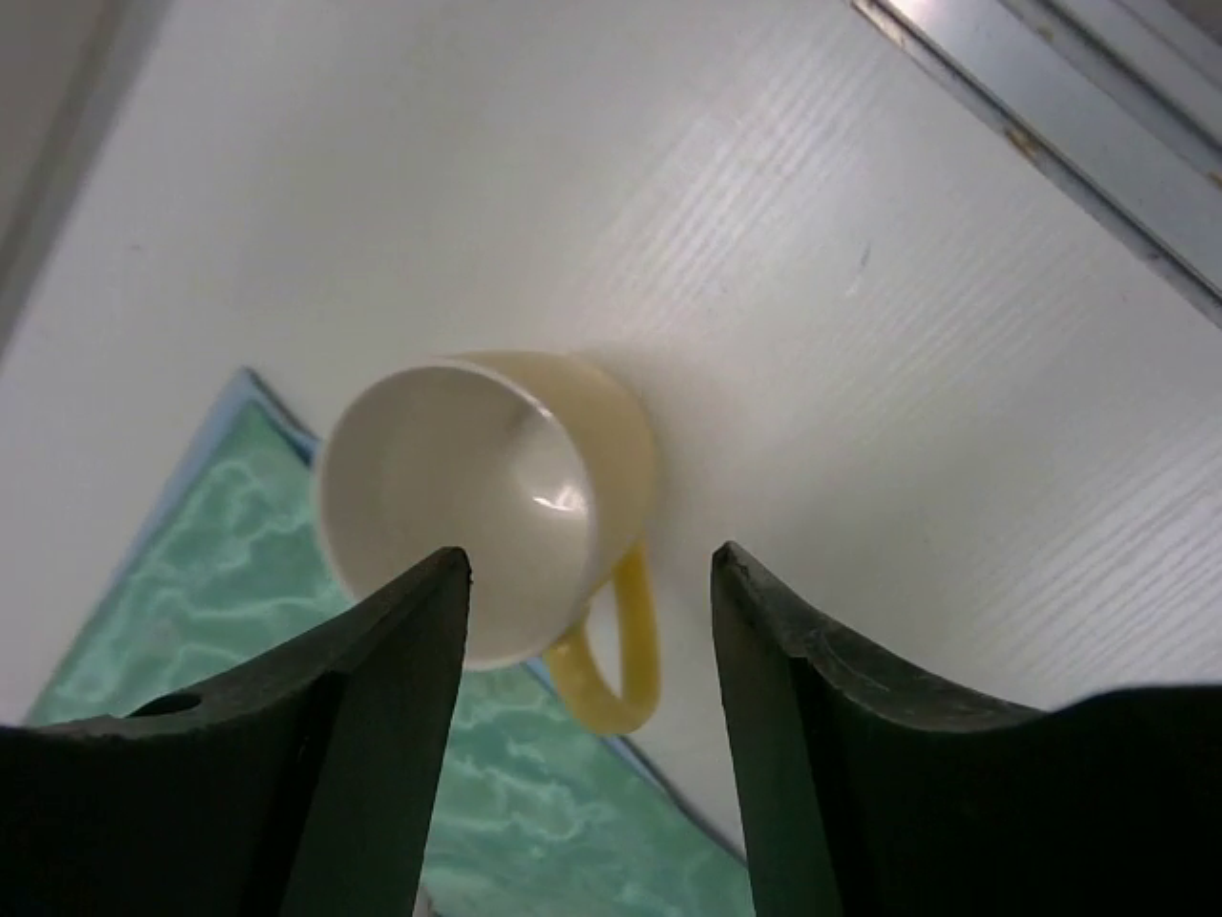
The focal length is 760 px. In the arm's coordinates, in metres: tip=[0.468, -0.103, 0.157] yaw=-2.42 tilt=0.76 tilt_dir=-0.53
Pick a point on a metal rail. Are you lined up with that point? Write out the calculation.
Metal rail: pixel (1070, 115)
Where the gripper would land if it went straight down: (704, 462)
Gap right in the picture ≈ 0.111 m
Gap up in the picture ≈ 0.109 m
Picture right, in the arm's axes = (cos(yaw), sin(yaw)) = (cos(-2.42), sin(-2.42)) = (-0.751, -0.661)
Picture up, in the arm's axes = (-sin(yaw), cos(yaw)) = (0.661, -0.751)
Move = gap right · picture right + gap up · picture up = 0.111 · (-0.751, -0.661) + 0.109 · (0.661, -0.751) = (-0.011, -0.155) m
Goal = tip + move = (0.468, -0.103) + (-0.011, -0.155) = (0.457, -0.258) m
Length of the move = √((-0.011)² + (-0.155)²) = 0.155 m
Lined up (within 0.02 m)? 0.155 ≥ 0.02, so no
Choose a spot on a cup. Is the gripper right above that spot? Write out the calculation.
Cup: pixel (487, 497)
Where the gripper would land if it went straight down: (704, 462)
Gap right in the picture ≈ -0.073 m
Gap up in the picture ≈ -0.010 m
Picture right, in the arm's axes = (cos(yaw), sin(yaw)) = (cos(-2.42), sin(-2.42)) = (-0.751, -0.661)
Picture up, in the arm's axes = (-sin(yaw), cos(yaw)) = (0.661, -0.751)
Move = gap right · picture right + gap up · picture up = -0.073 · (-0.751, -0.661) + (-0.010) · (0.661, -0.751) = (0.048, 0.056) m
Goal = tip + move = (0.468, -0.103) + (0.048, 0.056) = (0.516, -0.047) m
Length of the move = √(0.048² + 0.056²) = 0.074 m
Lined up (within 0.02 m)? 0.074 ≥ 0.02, so no
